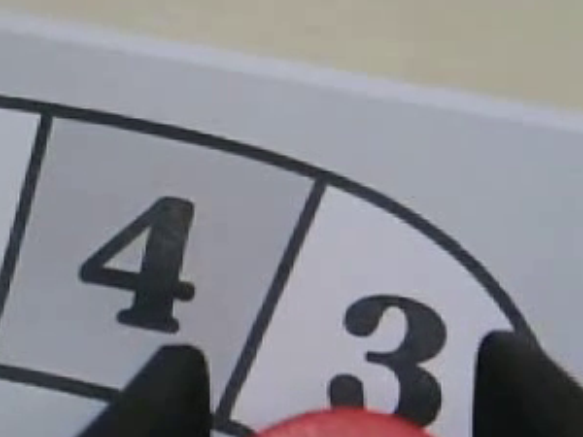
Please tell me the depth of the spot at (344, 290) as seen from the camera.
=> 16.6 centimetres.
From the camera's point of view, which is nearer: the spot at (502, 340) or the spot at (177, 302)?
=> The spot at (502, 340).
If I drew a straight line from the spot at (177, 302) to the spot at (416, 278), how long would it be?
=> 4.2 centimetres.
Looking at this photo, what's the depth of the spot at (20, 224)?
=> 16.9 centimetres.
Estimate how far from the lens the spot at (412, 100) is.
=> 17.8 centimetres.
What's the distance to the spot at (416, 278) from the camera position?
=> 16.8 centimetres.
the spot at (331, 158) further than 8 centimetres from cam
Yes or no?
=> Yes.
